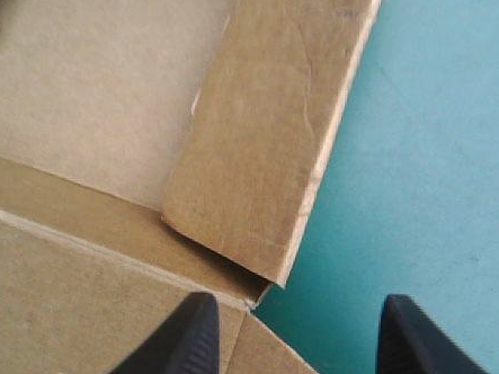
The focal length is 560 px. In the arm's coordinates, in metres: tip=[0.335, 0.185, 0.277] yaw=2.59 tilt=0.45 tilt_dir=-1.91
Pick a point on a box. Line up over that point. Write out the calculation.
Box: pixel (65, 95)
Where the gripper would land: (326, 271)
Gap right in the image ≈ -0.155 m
Gap up in the image ≈ 0.099 m
Image right, in the arm's axes = (cos(yaw), sin(yaw)) = (cos(2.59), sin(2.59)) = (-0.852, 0.524)
Image up, in the arm's axes = (-sin(yaw), cos(yaw)) = (-0.524, -0.852)
Move = gap right × image right + gap up × image up = -0.155 × (-0.852, 0.524) + 0.099 × (-0.524, -0.852) = (0.080, -0.166) m
Goal = tip + move = (0.335, 0.185) + (0.080, -0.166) = (0.415, 0.019) m
Distance to move = √(0.080² + (-0.166)²) = 0.184 m
Lined up to begin with (within 0.02 m)? 0.184 ≥ 0.02, so no
